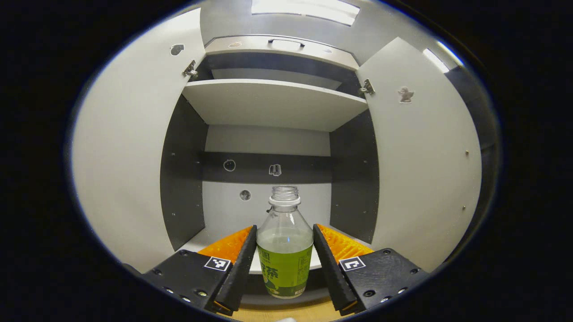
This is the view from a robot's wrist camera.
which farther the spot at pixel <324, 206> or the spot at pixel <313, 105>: The spot at pixel <324, 206>.
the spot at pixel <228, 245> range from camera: 95 mm.
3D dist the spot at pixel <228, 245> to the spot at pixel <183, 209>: 281 mm.
